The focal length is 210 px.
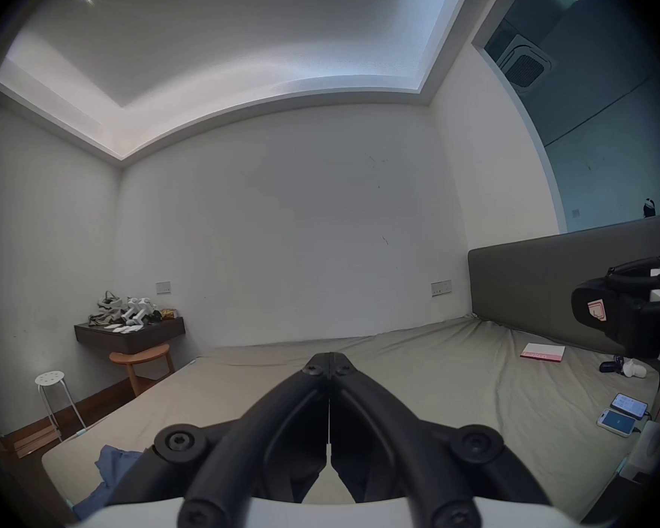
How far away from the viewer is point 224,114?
1.353 metres

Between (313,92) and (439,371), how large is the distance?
201.8 centimetres

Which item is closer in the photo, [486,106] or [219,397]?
[219,397]

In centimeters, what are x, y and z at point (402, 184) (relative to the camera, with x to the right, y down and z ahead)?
(54.4, -59.6, 146.5)

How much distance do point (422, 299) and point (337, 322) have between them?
63.3 centimetres

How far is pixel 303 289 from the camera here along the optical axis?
144.0 centimetres

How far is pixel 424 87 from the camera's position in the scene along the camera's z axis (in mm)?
1256

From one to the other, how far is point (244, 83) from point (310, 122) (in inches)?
30.49

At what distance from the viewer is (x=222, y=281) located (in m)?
1.442

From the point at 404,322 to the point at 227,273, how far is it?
1.328m

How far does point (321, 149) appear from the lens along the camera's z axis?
1473mm

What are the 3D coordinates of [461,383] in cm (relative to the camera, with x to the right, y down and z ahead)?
(50.3, 45.7, 63.2)

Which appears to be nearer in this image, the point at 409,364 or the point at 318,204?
the point at 409,364

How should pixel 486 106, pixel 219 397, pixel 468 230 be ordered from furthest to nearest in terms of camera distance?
pixel 468 230
pixel 486 106
pixel 219 397

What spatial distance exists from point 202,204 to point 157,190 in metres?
0.593

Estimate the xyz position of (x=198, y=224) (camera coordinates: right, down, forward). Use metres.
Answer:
(-1.035, -0.313, 1.455)

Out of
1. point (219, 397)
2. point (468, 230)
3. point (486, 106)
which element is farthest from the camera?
point (468, 230)

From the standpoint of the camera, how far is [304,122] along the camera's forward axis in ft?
4.863

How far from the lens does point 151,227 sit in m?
1.448

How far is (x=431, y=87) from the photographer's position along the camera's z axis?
4.100 ft

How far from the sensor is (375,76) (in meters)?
1.380

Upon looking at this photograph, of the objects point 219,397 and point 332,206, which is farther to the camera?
point 332,206

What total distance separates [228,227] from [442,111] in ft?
6.525
